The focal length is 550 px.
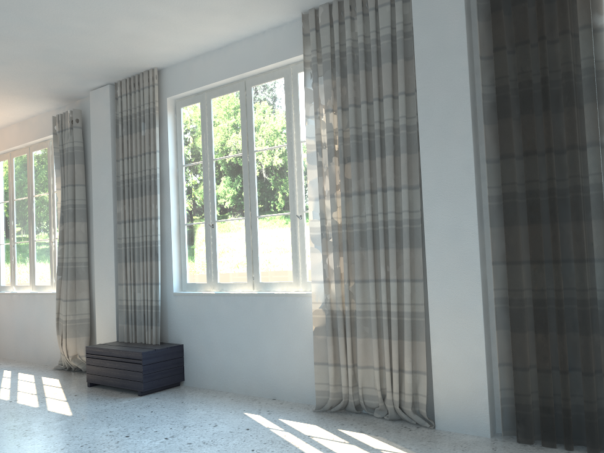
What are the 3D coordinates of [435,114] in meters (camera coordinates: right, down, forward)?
(0.92, -0.77, 3.79)

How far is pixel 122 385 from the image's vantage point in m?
5.19

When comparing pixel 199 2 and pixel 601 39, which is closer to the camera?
pixel 601 39

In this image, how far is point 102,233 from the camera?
606cm

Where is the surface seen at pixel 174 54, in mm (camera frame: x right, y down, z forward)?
(-1233, -1663, 5318)

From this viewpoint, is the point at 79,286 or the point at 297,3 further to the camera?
the point at 79,286

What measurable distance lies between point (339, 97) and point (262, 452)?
2.63m

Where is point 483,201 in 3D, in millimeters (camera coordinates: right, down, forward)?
(1221, -170, 3698)

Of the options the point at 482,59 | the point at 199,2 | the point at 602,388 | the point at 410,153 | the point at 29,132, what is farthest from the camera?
the point at 29,132

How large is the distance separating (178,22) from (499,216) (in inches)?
119

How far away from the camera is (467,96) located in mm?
3657

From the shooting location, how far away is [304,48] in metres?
4.55

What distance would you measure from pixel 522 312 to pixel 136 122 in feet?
14.1

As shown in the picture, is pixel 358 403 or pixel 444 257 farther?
pixel 358 403

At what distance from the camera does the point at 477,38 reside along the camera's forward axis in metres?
3.75

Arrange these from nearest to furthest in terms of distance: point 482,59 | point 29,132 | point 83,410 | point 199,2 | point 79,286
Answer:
1. point 482,59
2. point 199,2
3. point 83,410
4. point 79,286
5. point 29,132

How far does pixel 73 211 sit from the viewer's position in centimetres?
631

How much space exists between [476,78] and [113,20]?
293 cm

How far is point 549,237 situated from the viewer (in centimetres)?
341

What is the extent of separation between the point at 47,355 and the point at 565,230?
6.21 m

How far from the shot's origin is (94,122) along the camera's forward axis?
6.19m

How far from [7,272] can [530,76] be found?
731cm

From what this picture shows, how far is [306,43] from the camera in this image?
4560 millimetres
